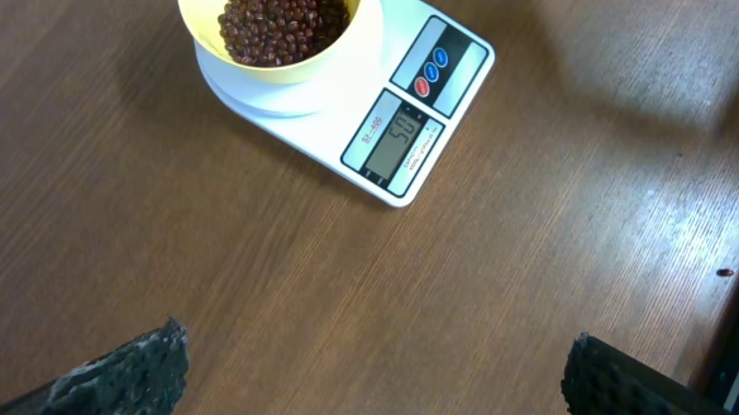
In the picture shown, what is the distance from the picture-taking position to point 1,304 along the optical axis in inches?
12.52

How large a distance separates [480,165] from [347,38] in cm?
14.1

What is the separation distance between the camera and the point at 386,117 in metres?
0.313

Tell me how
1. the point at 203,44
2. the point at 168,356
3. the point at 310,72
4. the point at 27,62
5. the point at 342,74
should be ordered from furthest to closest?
the point at 27,62 → the point at 342,74 → the point at 310,72 → the point at 203,44 → the point at 168,356

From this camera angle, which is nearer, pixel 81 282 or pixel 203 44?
pixel 203 44

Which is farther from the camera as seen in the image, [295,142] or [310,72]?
[295,142]

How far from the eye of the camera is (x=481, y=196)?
322mm

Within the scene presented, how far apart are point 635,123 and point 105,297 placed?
0.443 metres

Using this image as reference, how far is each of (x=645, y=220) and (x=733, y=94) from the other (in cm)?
13.7

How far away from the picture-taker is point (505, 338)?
30.4 centimetres

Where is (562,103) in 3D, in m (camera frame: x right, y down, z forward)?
(0.160, -0.086, 0.334)

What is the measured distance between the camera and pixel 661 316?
0.303 meters

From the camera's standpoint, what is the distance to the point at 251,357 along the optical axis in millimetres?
306

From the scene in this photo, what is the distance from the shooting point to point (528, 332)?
30.4 centimetres

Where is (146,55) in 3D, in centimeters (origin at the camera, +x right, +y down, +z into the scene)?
(-18.8, -12.9, 35.0)

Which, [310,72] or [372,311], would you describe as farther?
[372,311]

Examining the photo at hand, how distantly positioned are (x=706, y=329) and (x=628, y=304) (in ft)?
0.203

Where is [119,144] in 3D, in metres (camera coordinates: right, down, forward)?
(-0.202, -0.051, 0.337)

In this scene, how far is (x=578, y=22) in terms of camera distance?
34.6 centimetres

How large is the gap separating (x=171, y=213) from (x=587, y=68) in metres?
0.360

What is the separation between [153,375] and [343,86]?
254mm

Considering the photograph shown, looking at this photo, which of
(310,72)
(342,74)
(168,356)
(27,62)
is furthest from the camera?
(27,62)

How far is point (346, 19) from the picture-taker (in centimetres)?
29.8
